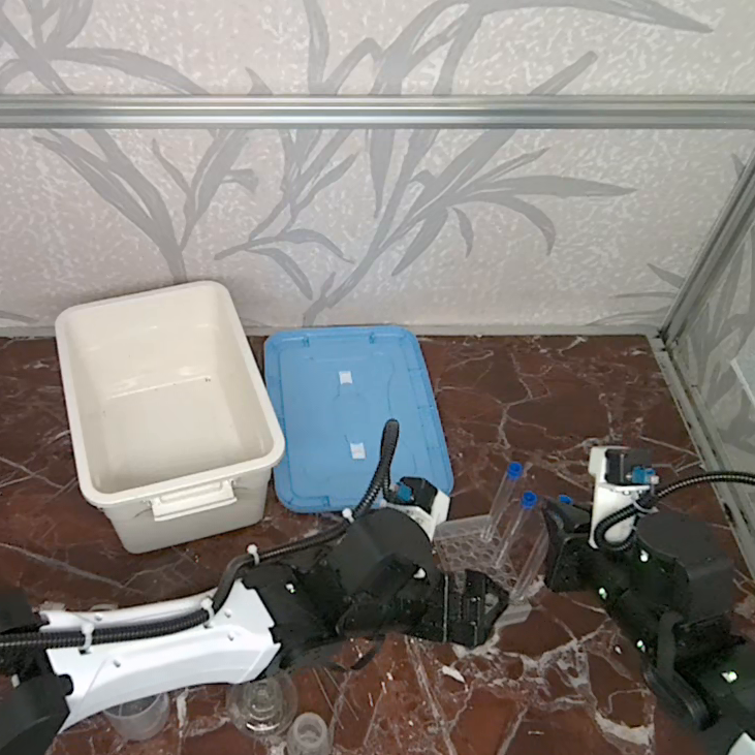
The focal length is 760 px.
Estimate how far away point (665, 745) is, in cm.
84.6
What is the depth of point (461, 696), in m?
0.870
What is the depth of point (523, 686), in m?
0.879
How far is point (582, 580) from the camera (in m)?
0.699
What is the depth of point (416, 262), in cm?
118.7
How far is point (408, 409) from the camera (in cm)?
113.5
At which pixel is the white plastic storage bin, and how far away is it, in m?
(172, 427), 1.114 m
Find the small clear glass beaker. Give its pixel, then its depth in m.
(309, 752), 0.824 m
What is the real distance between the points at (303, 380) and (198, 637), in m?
0.669
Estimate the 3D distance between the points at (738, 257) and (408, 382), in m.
0.512
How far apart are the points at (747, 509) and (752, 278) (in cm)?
33.3
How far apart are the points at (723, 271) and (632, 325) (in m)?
0.171
